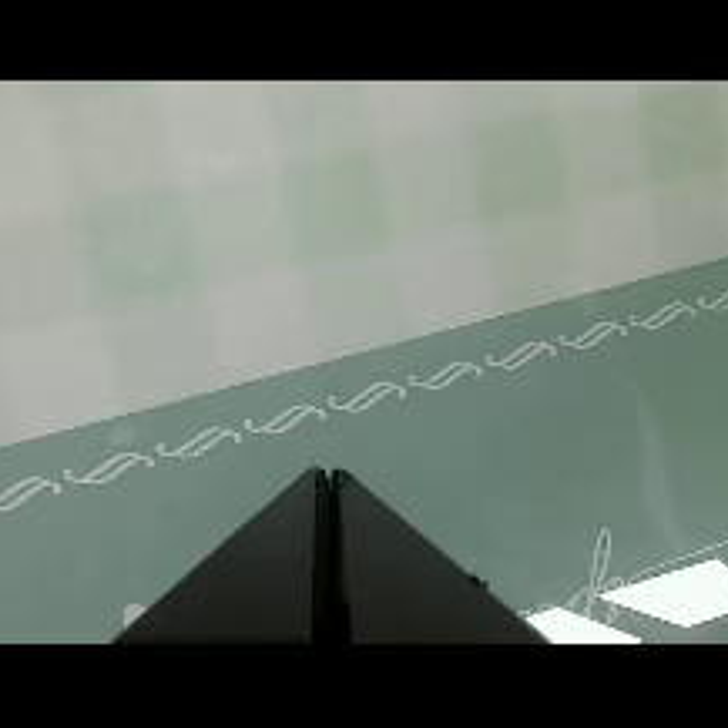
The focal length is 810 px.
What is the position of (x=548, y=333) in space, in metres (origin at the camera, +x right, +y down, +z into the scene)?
(0.079, -0.013, 0.347)

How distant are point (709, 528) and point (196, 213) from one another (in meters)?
0.271

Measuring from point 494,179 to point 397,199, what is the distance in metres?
0.043

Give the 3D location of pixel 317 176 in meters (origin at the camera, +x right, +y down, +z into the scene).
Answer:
(-0.018, -0.073, 0.312)

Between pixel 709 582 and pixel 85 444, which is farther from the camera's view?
pixel 709 582

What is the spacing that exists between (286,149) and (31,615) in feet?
0.659

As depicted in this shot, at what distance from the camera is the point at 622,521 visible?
14.36 inches

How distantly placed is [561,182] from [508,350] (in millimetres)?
74

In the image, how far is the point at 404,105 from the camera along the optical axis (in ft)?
1.047

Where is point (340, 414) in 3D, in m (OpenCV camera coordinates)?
(-0.009, 0.020, 0.324)

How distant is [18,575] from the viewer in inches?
11.64

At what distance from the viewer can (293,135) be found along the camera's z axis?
0.308 metres

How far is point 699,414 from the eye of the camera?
1.217 feet

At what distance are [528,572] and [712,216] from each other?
0.584 ft

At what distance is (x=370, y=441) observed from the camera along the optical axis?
12.94 inches

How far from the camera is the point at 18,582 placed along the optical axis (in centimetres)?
29.6

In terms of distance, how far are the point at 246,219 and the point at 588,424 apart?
0.172 metres

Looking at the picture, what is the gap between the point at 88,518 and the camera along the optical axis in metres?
0.301

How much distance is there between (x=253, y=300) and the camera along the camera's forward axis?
1.017 ft

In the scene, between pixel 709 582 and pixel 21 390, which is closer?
pixel 21 390
